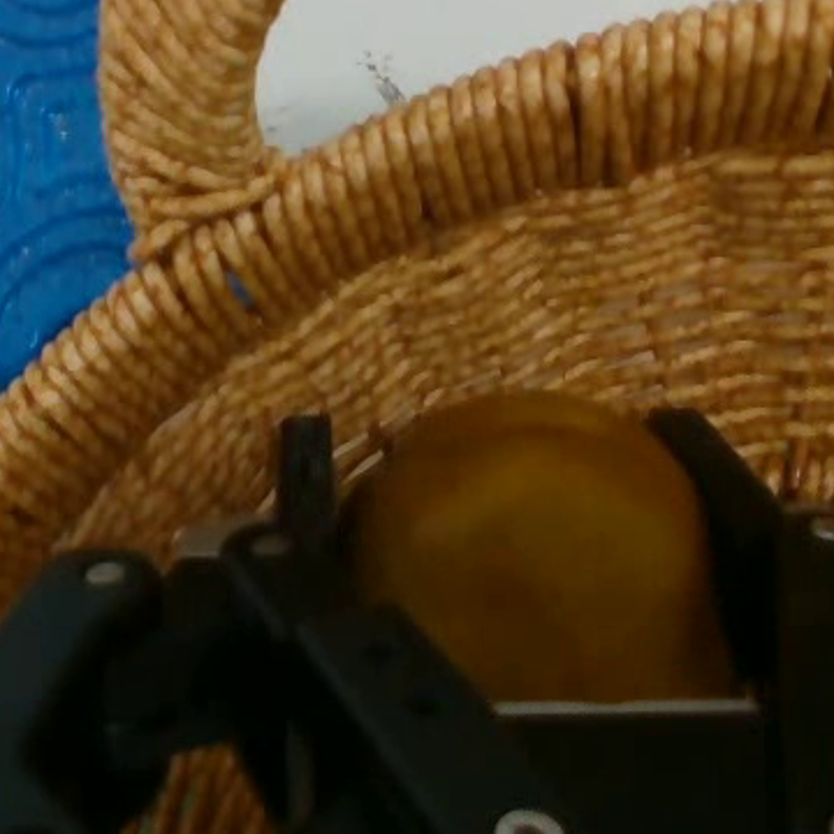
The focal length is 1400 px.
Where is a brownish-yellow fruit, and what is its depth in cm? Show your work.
Location: (543, 536)
Edges: (353, 563), (704, 538)
Size in the image = sqrt((704 - 353)^2 + (563 - 538)^2) = 352 px
Physical size ≈ 4.0 cm
Distance from the camera = focal length * physical size / size in the image = 1400 * 4.0 / 352 = 15.9 cm
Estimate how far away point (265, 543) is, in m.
0.147
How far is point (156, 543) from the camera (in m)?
0.196
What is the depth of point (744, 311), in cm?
19.2
